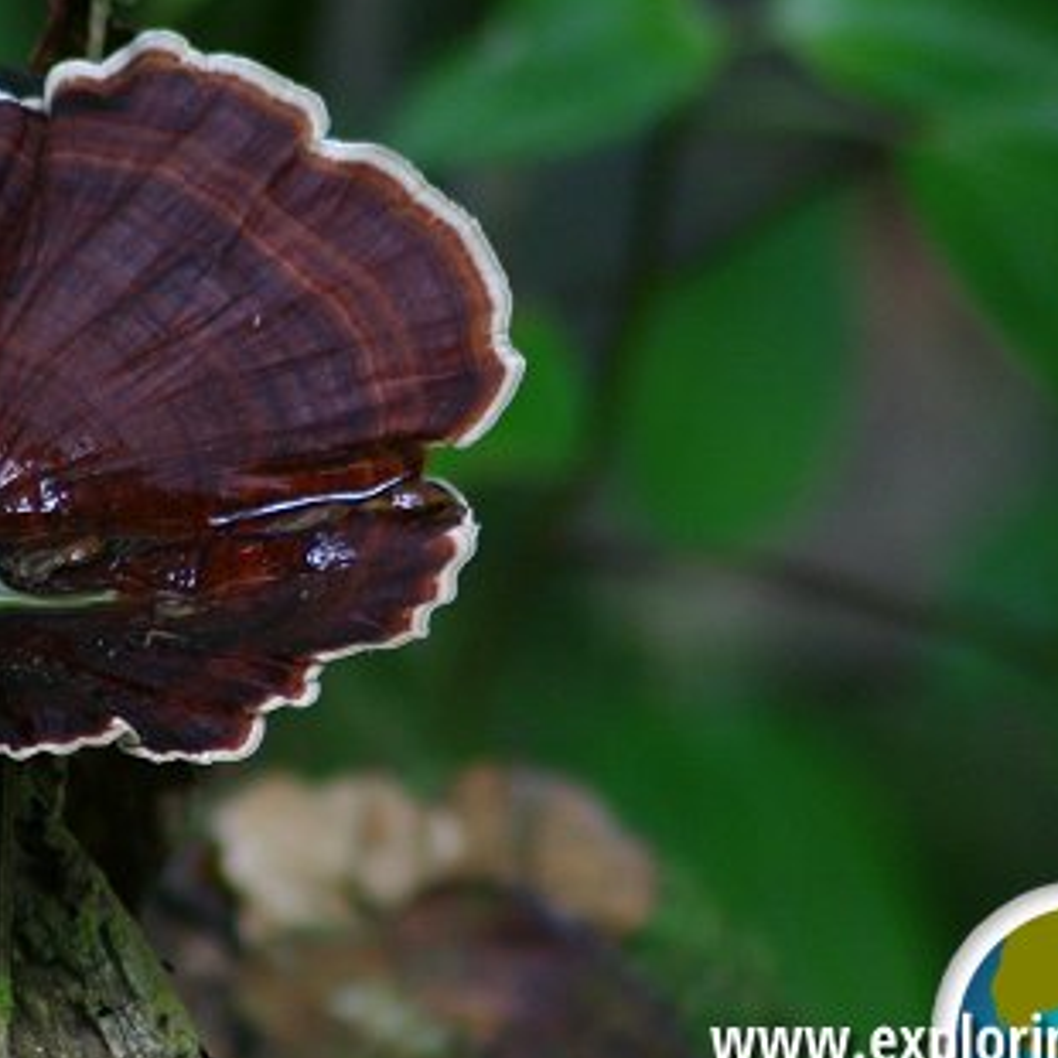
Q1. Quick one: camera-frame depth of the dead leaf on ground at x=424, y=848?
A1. About 18.5 in.

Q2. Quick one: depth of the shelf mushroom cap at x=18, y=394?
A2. About 14.1 in.

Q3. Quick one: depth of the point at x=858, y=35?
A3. About 24.1 in.

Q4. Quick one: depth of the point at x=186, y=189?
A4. About 14.0 in.

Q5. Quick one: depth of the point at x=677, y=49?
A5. About 24.7 in.

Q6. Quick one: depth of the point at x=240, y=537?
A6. About 13.9 in.

